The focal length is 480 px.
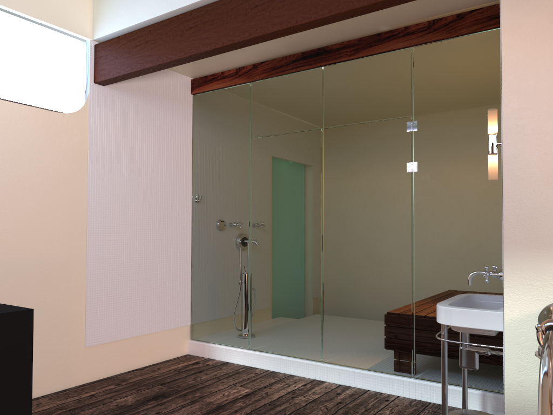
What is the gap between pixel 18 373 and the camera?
1975 mm

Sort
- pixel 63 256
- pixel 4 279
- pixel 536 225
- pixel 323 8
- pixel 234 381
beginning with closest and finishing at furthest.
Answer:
pixel 536 225 < pixel 323 8 < pixel 4 279 < pixel 63 256 < pixel 234 381

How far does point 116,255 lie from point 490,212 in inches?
105

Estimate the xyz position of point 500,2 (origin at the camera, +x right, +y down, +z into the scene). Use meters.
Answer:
(0.95, -0.94, 2.02)

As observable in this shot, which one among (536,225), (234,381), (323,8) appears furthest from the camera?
(234,381)

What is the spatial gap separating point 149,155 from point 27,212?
114 centimetres

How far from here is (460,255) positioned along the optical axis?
304 centimetres

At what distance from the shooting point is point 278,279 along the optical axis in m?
3.82

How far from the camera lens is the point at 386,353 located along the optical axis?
3.32 metres

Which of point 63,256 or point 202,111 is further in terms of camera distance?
point 202,111

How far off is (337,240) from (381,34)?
59.1 inches

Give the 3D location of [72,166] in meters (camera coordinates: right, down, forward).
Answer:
(-1.44, -0.42, 3.39)

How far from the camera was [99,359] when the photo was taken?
3.58m

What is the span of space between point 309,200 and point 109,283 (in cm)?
164

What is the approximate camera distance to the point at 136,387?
3416mm

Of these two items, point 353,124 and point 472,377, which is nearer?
point 472,377

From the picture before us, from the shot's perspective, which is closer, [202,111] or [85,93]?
[85,93]

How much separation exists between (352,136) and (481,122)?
0.88 m

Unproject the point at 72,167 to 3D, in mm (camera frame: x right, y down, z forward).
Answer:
(-1445, -417, 3392)

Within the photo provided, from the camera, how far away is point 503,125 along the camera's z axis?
1.96 metres

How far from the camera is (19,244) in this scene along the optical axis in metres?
3.07

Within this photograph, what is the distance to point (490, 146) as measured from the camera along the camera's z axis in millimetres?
2223

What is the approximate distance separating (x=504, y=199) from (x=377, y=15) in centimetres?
180
